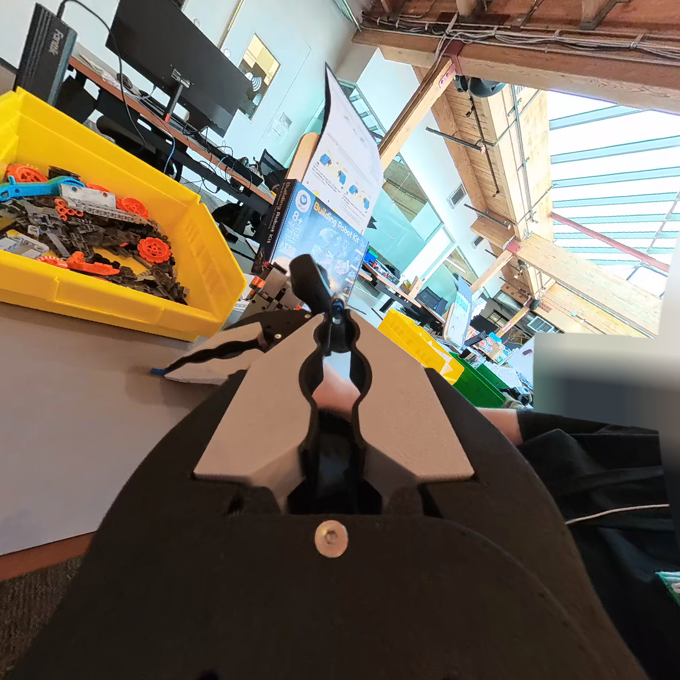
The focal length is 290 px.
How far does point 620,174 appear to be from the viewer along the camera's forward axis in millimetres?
4596

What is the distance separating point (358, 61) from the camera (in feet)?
12.94

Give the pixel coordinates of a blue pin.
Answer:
(336, 307)

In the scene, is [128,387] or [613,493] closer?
[128,387]

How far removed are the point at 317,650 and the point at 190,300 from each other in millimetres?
406

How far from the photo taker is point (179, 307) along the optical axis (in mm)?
292

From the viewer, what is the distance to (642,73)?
197.5cm

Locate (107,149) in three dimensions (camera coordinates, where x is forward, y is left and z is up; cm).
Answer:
(38.9, 31.7, 26.0)

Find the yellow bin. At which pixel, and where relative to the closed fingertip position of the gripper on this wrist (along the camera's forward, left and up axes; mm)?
(206, 257), offset (240, 184, 99)

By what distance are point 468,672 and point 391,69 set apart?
5586 millimetres

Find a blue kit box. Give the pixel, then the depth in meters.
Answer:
[316, 235], 0.706 meters

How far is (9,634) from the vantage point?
8.15 inches

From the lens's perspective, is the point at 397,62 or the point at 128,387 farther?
the point at 397,62

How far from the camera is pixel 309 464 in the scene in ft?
0.24

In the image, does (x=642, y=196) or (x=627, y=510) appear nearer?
(x=627, y=510)

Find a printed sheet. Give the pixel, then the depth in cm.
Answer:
(349, 154), 78.8 cm

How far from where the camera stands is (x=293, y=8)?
3.46m

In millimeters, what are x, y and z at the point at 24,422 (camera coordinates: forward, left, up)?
(182, 201, -53)

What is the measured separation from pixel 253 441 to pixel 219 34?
197.97 inches

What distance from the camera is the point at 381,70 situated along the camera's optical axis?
394.7 cm

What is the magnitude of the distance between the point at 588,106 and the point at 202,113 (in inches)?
205.72
